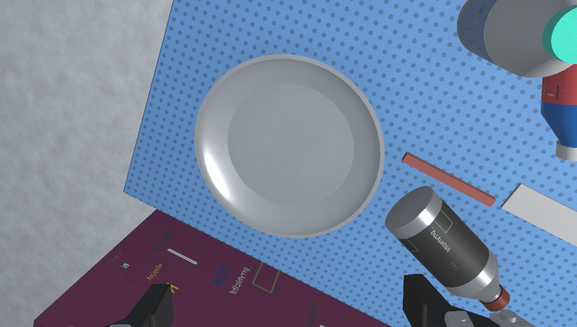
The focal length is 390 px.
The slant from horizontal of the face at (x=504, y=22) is 63 degrees.
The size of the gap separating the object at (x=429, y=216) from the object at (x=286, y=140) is 2.7 cm.
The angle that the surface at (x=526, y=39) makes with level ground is 63 degrees.
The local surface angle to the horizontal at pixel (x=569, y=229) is 0 degrees.
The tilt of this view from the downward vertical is 25 degrees.
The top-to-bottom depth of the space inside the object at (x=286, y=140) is 2.0 cm.
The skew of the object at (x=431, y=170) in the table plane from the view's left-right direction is 25 degrees.
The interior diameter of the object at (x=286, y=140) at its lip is 21.1 cm.
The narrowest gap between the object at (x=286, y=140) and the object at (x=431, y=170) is 2.5 cm.
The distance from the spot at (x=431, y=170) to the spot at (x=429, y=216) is 5.9 cm.
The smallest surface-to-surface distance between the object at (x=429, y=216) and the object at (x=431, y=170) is 1.2 cm.
